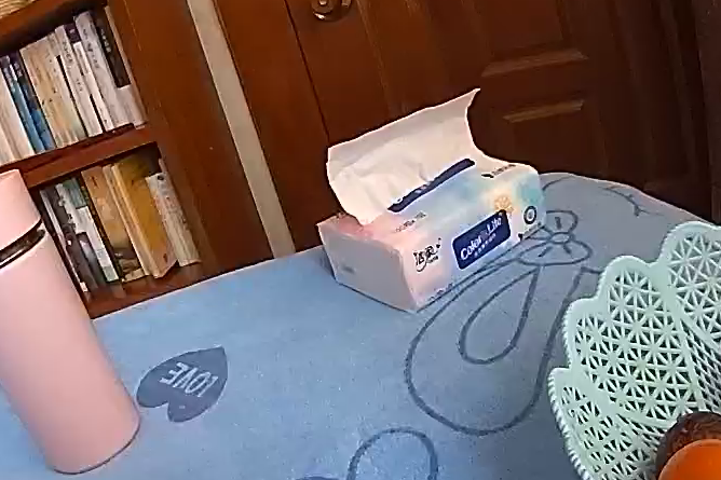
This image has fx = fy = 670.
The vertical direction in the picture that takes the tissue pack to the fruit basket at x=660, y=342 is down.
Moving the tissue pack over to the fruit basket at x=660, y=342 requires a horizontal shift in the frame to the right.
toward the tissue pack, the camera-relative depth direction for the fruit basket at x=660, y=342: farther
